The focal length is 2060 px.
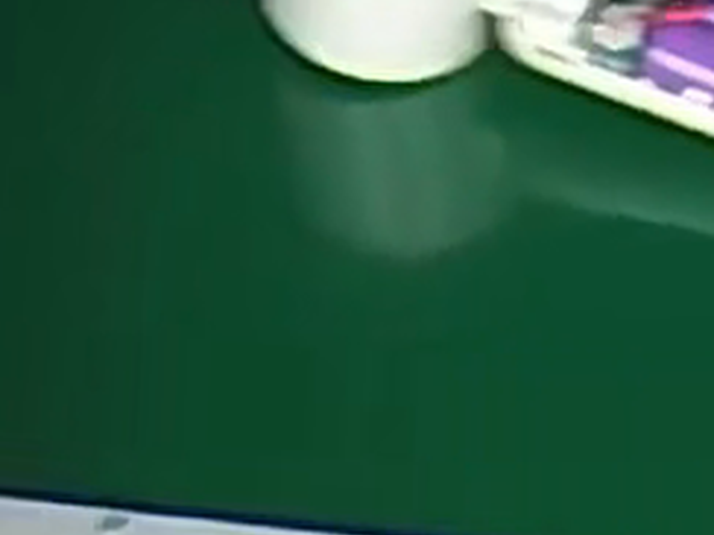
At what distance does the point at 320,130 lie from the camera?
20.05 inches

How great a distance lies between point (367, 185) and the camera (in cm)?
51.2

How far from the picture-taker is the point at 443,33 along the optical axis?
46.4 centimetres

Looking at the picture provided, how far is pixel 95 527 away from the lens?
39.7 cm

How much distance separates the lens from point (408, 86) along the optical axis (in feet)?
1.60

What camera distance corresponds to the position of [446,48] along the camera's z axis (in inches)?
18.37

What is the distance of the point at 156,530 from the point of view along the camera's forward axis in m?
0.40

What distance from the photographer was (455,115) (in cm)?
49.4
